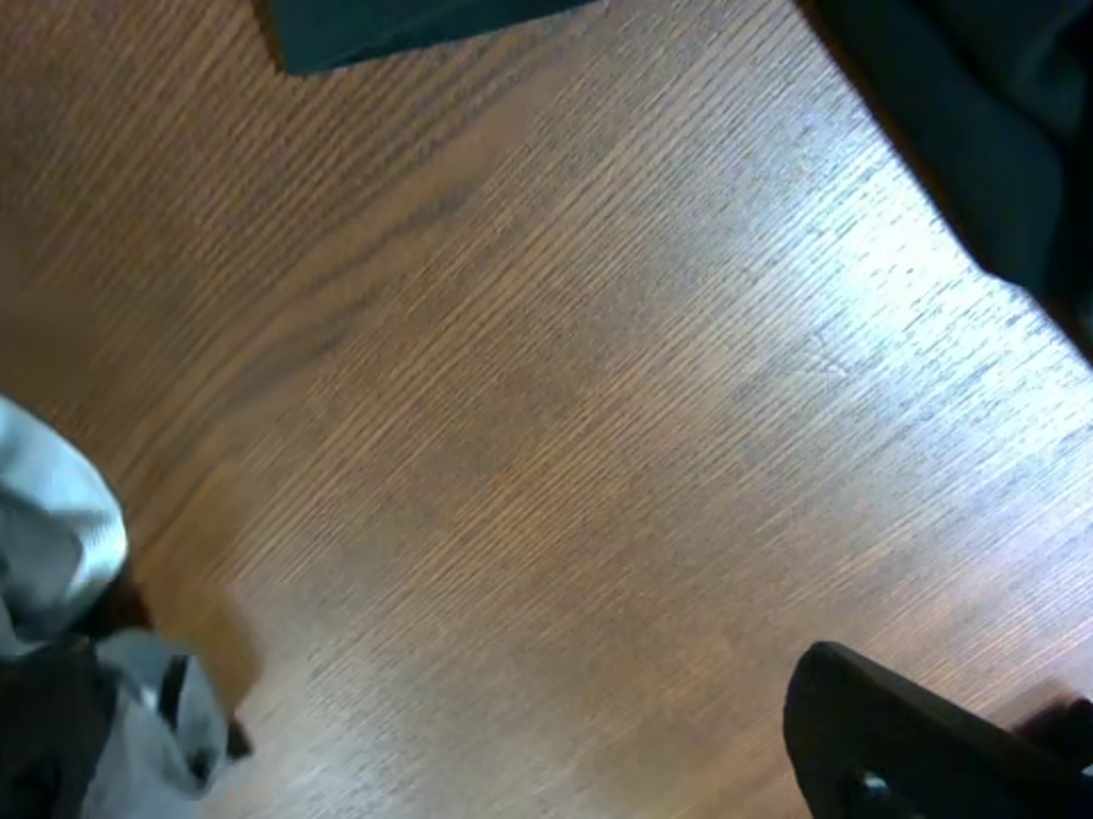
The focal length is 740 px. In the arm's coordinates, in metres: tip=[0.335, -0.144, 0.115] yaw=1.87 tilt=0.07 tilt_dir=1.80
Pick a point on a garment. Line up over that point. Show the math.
Garment: at (333, 32)
Spot straight below the gripper: (417, 344)
Gap right in the picture ≈ -0.018 m
Gap up in the picture ≈ 0.079 m
Picture right, in the arm's axes = (cos(yaw), sin(yaw)) = (cos(1.87), sin(1.87)) = (-0.295, 0.956)
Picture up, in the arm's axes = (-sin(yaw), cos(yaw)) = (-0.956, -0.295)
Move = gap right × picture right + gap up × picture up = -0.018 × (-0.295, 0.956) + 0.079 × (-0.956, -0.295) = (-0.070, -0.041) m
New position = tip + move = (0.335, -0.144) + (-0.070, -0.041) = (0.265, -0.185) m
Length of the move = √((-0.070)² + (-0.041)²) = 0.081 m
Lined up to begin with (within 0.02 m)? 0.081 ≥ 0.02, so no
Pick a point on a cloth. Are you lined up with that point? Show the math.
Cloth: at (1023, 89)
Spot straight below the gripper: (417, 344)
Gap right in the picture ≈ 0.142 m
Gap up in the picture ≈ 0.067 m
Picture right, in the arm's axes = (cos(yaw), sin(yaw)) = (cos(1.87), sin(1.87)) = (-0.295, 0.956)
Picture up, in the arm's axes = (-sin(yaw), cos(yaw)) = (-0.956, -0.295)
Move = gap right × picture right + gap up × picture up = 0.142 × (-0.295, 0.956) + 0.067 × (-0.956, -0.295) = (-0.106, 0.116) m
New position = tip + move = (0.335, -0.144) + (-0.106, 0.116) = (0.229, -0.028) m
Length of the move = √((-0.106)² + 0.116²) = 0.157 m
Lined up (within 0.02 m)? 0.157 ≥ 0.02, so no
